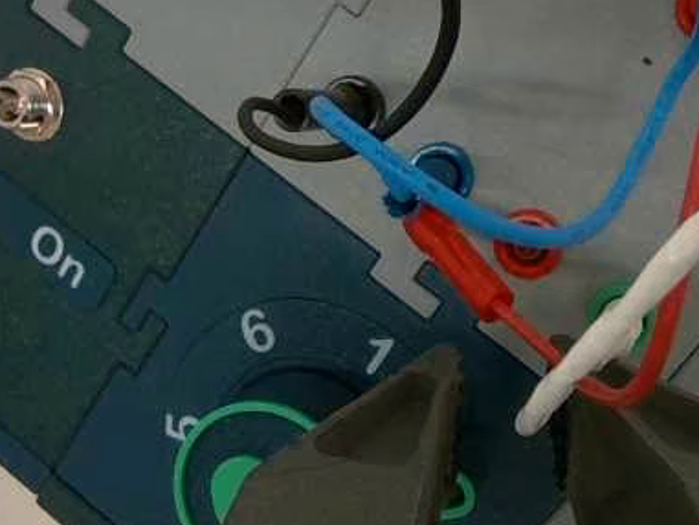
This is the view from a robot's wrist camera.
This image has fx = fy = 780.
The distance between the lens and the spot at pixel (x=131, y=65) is 186mm.
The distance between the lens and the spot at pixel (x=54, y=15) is 191mm.
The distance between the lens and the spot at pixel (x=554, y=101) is 153mm.
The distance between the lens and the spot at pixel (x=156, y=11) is 181mm.
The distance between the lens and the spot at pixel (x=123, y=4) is 184mm.
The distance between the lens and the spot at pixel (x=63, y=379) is 211mm.
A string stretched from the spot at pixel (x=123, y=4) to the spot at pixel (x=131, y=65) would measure 14mm.
